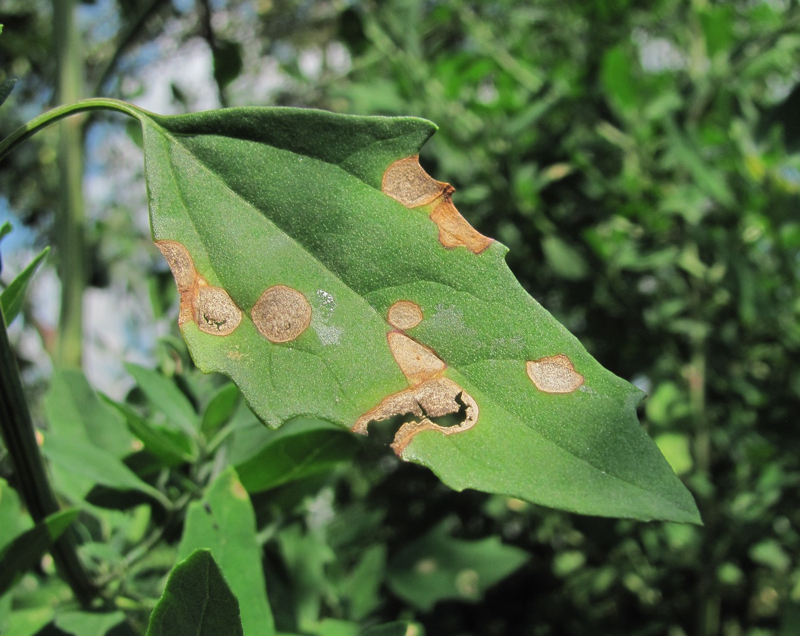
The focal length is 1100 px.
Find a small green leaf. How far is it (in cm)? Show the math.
Location: (232, 546)
Endpoints: (211, 484), (262, 633)
Span in the image = √((262 - 211)² + (633 - 484)²) = 157 px
True span ≈ 1.7 cm
Distance = focal length × true span / span in the image = 1100 × 1.7 / 157 = 11.9 cm
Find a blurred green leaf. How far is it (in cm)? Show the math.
Location: (450, 569)
Endpoints: (387, 580), (528, 556)
Span in the image = √((528 - 387)² + (580 - 556)²) = 143 px
True span ≈ 2.8 cm
Distance = focal length × true span / span in the image = 1100 × 2.8 / 143 = 21.5 cm
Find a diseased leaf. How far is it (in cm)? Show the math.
Location: (387, 308)
Endpoints: (139, 116), (695, 521)
Span in the image = √((695 - 139)² + (521 - 116)²) = 688 px
True span ≈ 6.8 cm
Distance = focal length × true span / span in the image = 1100 × 6.8 / 688 = 10.9 cm
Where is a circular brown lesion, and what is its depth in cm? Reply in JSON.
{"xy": [281, 314], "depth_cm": 10.8}
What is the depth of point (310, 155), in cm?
11.4
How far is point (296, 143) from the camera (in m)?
0.11
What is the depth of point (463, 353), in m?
0.11
